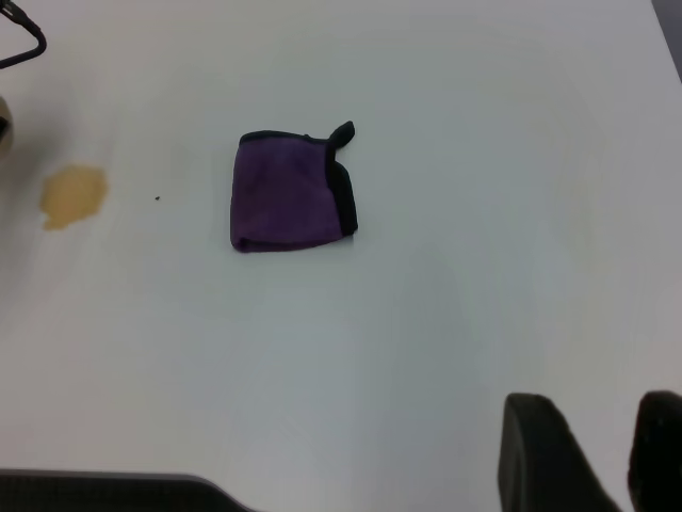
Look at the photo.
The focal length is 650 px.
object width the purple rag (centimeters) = 10.7
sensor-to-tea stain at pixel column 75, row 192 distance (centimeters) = 59.6
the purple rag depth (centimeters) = 57.7
